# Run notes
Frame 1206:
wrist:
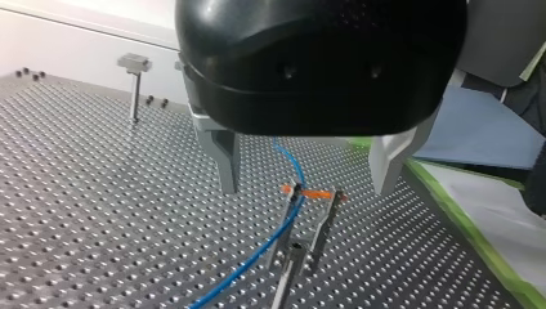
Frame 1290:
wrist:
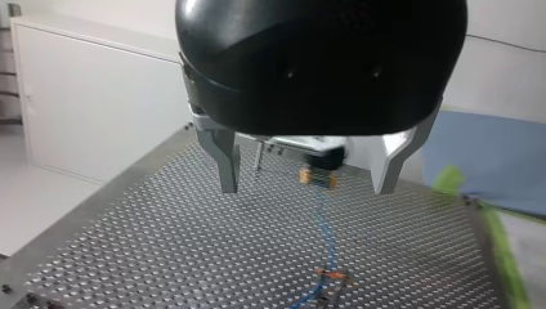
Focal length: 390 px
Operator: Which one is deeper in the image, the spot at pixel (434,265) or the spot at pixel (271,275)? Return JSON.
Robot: {"answer": "spot at pixel (434,265)"}
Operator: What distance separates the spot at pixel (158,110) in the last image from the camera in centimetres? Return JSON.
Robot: {"answer_cm": 164.4}
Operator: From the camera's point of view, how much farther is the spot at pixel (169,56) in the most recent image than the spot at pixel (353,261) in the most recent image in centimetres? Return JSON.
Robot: {"answer_cm": 82.1}
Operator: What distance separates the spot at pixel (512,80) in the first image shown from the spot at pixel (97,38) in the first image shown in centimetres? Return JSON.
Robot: {"answer_cm": 133.8}
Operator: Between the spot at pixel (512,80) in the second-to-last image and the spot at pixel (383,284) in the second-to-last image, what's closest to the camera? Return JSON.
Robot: {"answer": "spot at pixel (383,284) in the second-to-last image"}
